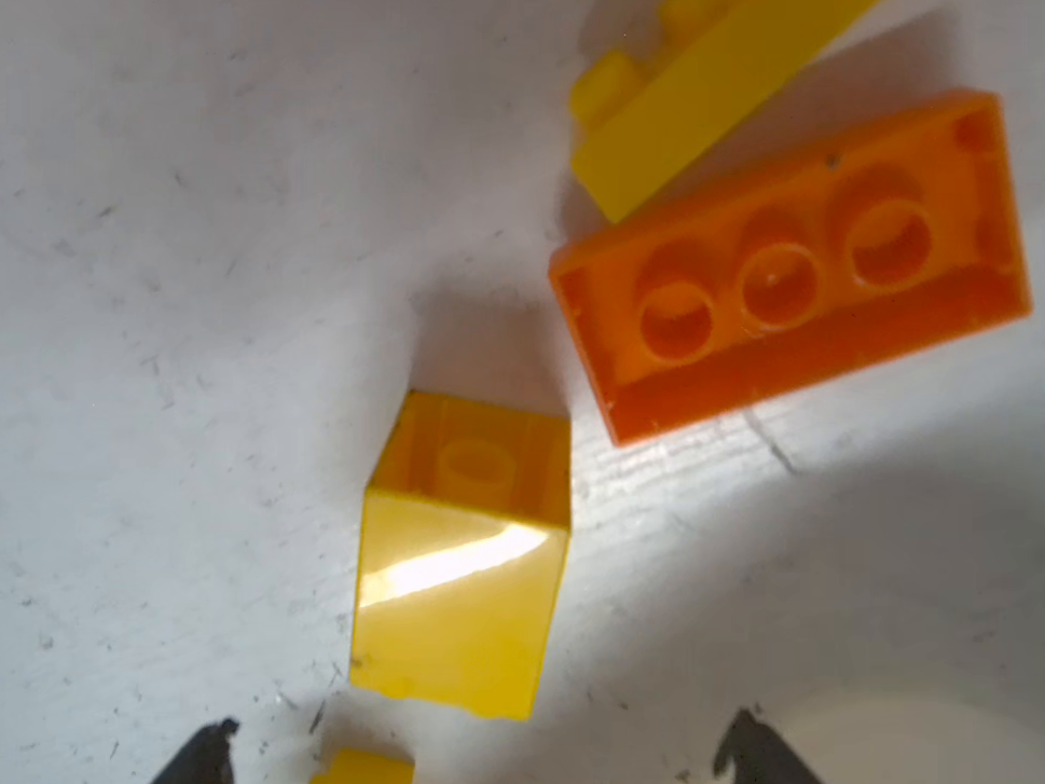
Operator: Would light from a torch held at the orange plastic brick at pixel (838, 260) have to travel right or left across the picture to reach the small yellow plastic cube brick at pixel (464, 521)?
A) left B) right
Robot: A) left
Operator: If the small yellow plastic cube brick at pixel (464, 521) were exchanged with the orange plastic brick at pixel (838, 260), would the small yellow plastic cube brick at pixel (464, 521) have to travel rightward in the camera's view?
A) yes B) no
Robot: A) yes
